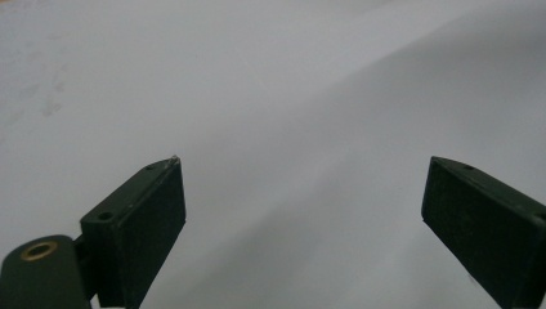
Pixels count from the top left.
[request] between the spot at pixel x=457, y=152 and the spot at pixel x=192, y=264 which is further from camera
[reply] spot at pixel x=457, y=152
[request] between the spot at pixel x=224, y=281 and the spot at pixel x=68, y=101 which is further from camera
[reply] spot at pixel x=68, y=101
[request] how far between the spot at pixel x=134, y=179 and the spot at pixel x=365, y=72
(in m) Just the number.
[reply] 0.182
